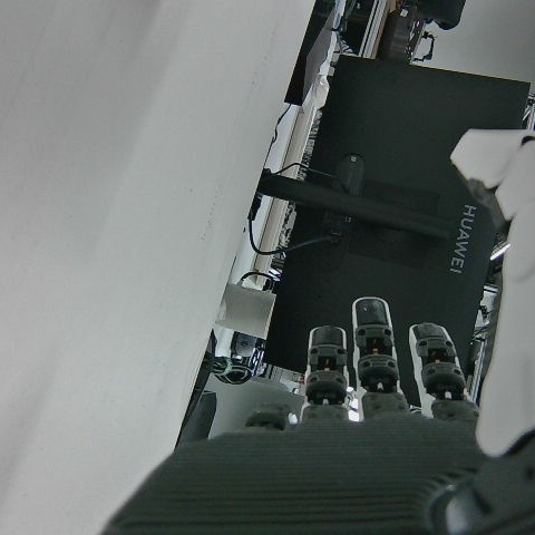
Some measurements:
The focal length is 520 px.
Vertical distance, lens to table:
15 centimetres.
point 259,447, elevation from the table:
14 centimetres.
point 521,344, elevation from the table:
18 centimetres.
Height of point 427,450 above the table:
17 centimetres.
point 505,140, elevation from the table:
18 centimetres.
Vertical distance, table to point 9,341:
0 centimetres.
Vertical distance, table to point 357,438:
16 centimetres.
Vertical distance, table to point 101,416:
0 centimetres.
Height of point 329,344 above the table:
14 centimetres.
